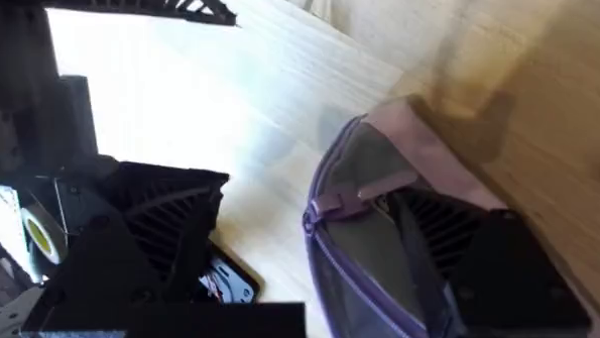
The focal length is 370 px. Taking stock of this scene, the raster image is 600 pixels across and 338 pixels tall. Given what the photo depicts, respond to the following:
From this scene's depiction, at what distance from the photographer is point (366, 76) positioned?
24.5cm

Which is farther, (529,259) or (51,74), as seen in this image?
(51,74)

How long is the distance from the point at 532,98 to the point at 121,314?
21.3 centimetres

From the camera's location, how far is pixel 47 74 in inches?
7.91

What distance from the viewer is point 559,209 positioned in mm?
210

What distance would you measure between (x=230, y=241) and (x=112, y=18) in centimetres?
26.5

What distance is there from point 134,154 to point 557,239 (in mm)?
437

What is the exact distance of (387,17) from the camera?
22.2cm

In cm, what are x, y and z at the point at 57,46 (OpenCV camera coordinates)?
(-30.3, -15.3, 46.1)

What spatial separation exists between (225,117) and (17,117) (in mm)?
166

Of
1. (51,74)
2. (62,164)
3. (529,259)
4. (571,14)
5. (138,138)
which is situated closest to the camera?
(529,259)

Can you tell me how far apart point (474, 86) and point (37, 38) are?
0.234 metres

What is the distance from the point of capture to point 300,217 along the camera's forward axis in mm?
335

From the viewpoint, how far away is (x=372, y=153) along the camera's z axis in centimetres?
22.3

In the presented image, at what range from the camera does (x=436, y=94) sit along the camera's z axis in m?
0.224

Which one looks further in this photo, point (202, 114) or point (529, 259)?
point (202, 114)

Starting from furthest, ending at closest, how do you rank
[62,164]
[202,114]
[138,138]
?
[138,138]
[202,114]
[62,164]

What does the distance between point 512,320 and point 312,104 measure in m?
0.205

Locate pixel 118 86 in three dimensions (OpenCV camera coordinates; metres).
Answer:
(-0.206, -0.094, 0.420)

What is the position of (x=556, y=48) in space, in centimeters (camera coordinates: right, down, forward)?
(12.7, -6.0, 18.2)

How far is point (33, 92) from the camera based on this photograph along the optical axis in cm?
19.3

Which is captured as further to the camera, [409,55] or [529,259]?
[409,55]

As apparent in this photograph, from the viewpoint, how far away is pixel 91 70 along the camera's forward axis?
43.8cm
